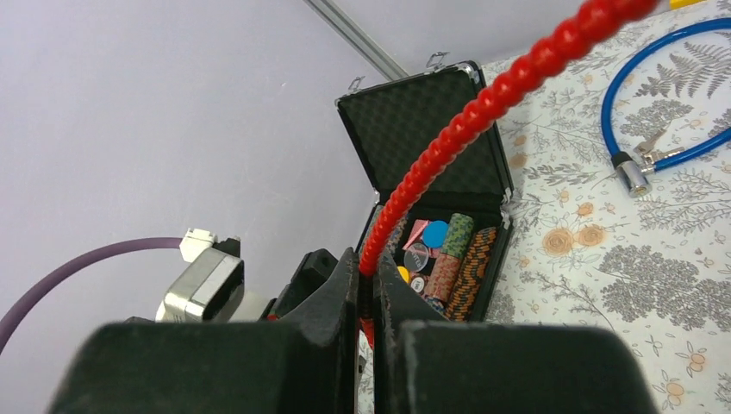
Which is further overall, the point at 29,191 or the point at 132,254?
the point at 132,254

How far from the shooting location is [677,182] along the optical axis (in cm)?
43.1

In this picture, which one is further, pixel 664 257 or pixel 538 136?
pixel 538 136

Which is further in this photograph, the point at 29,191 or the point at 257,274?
the point at 257,274

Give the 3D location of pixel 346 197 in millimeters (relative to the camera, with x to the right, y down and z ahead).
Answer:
(-50, -32, 853)

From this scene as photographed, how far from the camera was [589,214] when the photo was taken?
0.487 meters

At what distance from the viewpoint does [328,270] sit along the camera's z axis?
0.264m

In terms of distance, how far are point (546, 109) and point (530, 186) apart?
0.463 feet

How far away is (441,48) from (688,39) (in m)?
0.417

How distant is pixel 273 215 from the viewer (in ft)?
2.442

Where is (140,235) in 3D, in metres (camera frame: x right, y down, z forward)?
(-0.372, 0.040, 0.601)

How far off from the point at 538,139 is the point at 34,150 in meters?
0.743

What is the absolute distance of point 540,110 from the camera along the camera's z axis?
0.614m

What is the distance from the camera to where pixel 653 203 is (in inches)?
17.26

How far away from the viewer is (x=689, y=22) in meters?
0.503

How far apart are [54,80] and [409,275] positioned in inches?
23.71

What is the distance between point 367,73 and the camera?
2.849 feet

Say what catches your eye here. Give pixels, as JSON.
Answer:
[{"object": "red cable", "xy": [483, 103]}]
